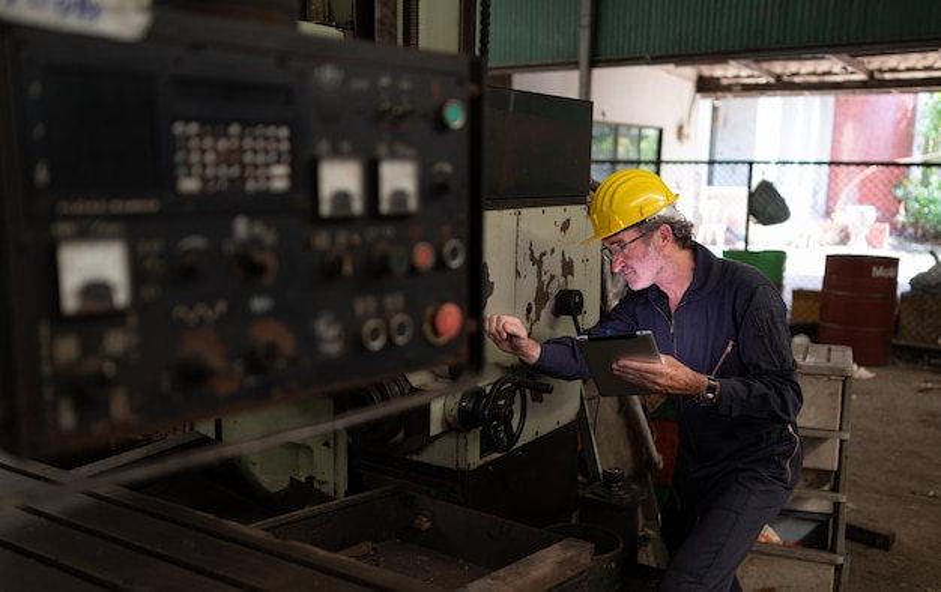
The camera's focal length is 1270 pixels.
lens-to-handwheel distance	4.01 m
3D dist the handwheel at x=502, y=413 to the tablet computer at x=612, y=352	0.40 m
measured depth of the tablet computer	3.92 m
the spot at pixel x=242, y=268 range from camera	2.45 m
depth at the spot at pixel x=406, y=176	2.59 m
